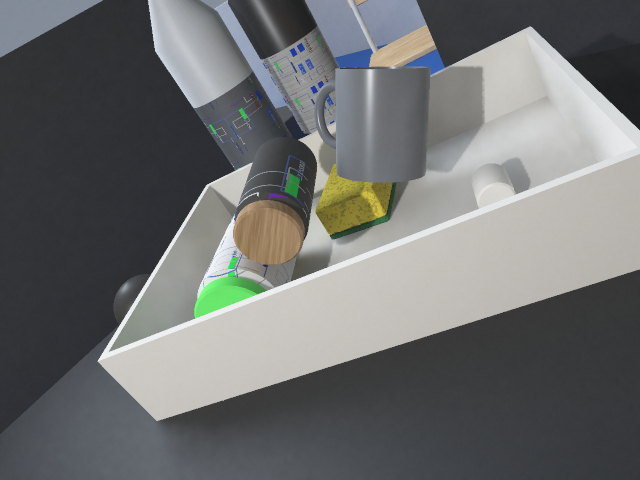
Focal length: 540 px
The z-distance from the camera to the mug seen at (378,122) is 44.9 centimeters.
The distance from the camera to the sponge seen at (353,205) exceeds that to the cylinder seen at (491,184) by 9.5 centimeters.
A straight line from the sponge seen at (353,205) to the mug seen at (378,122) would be 9.3 centimeters long.
